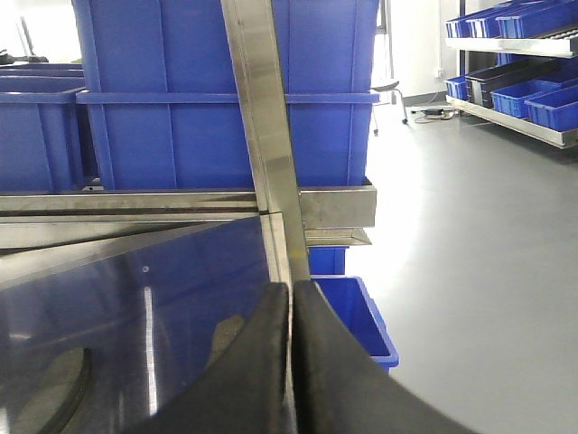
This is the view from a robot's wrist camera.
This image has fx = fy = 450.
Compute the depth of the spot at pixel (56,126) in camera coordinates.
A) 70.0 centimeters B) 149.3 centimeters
A
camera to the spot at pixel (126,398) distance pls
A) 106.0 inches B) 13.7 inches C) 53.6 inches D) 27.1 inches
B
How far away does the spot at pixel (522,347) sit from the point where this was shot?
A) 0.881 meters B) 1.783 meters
B
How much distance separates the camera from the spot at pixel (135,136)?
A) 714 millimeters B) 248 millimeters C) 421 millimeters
A
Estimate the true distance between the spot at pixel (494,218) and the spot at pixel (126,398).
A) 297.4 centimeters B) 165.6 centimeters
A
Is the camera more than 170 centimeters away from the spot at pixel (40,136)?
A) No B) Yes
A
